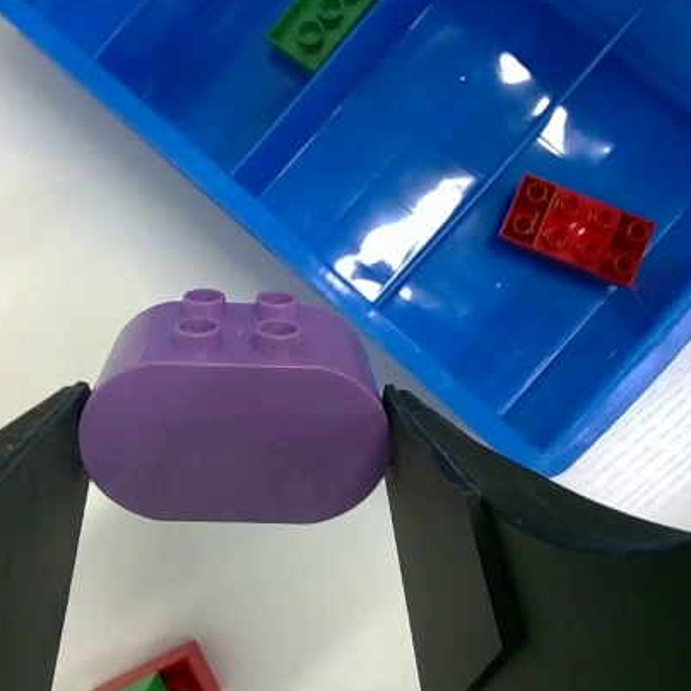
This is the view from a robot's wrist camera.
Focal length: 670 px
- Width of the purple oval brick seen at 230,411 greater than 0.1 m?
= nope
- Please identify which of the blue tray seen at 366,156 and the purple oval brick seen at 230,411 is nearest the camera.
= purple oval brick
